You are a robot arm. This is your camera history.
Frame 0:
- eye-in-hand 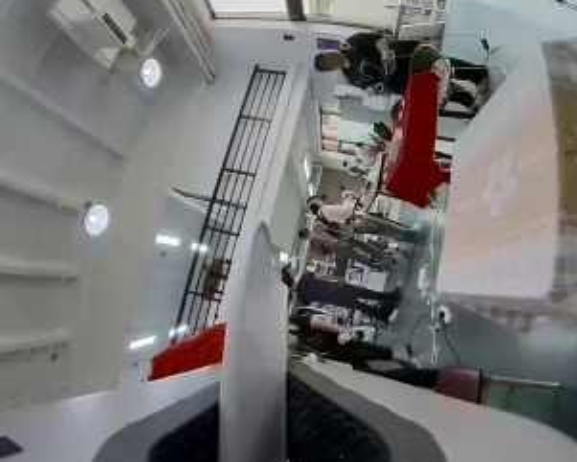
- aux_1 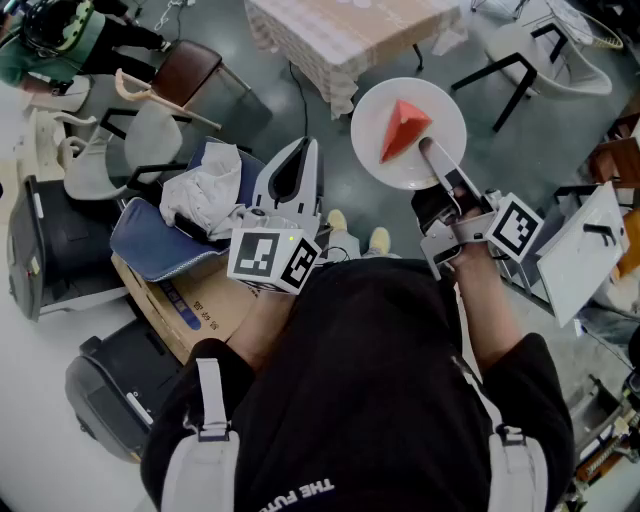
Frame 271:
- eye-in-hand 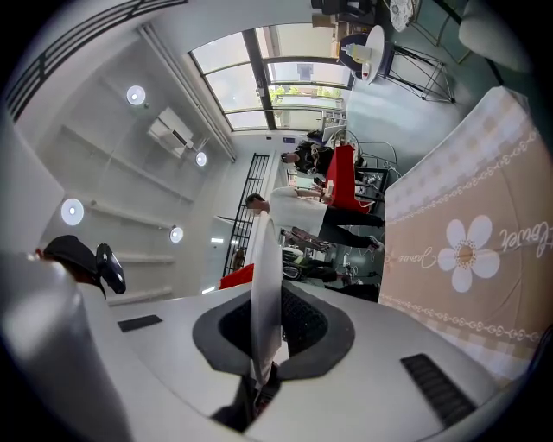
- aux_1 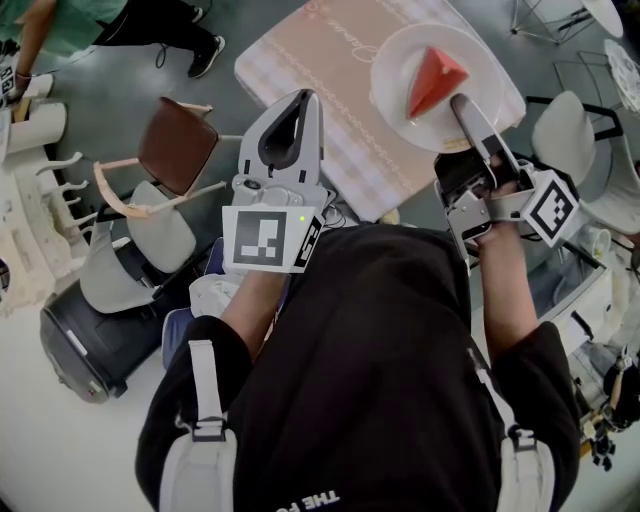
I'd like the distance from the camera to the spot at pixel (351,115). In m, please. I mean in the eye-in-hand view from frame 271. 2.85 meters
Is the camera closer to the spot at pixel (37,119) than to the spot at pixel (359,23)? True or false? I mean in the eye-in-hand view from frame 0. true
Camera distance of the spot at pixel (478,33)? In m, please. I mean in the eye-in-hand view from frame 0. 2.39 meters
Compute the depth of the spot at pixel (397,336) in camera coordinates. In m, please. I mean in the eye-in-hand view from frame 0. 3.45 meters
